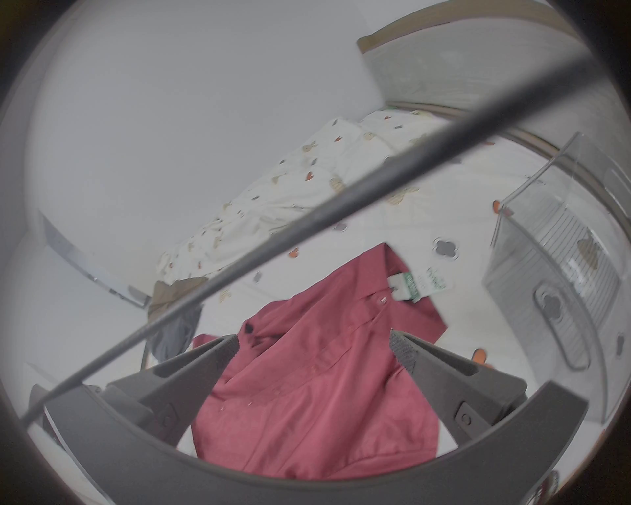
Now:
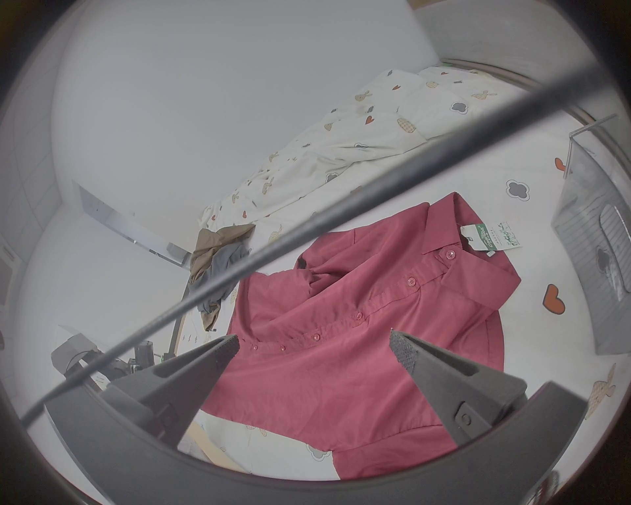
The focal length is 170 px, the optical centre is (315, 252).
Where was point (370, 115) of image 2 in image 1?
[310, 171]
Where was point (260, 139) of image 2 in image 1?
[215, 188]
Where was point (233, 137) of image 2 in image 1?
[189, 185]
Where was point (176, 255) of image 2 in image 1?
[138, 296]
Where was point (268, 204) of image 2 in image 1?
[219, 258]
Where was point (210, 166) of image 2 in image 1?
[167, 212]
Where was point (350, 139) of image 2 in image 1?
[289, 198]
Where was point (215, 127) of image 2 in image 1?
[172, 174]
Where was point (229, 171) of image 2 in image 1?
[186, 218]
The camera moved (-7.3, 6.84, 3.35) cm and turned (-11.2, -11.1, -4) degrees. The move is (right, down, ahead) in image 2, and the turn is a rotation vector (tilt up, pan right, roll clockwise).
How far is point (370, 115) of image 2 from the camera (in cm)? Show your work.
Same point in image 1: (310, 171)
Lens distortion: too large to triangulate
Depth by eye ≈ 46.4 cm
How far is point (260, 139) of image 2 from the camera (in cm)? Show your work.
Same point in image 1: (215, 188)
Lens distortion: too large to triangulate
Depth by eye ≈ 90.4 cm
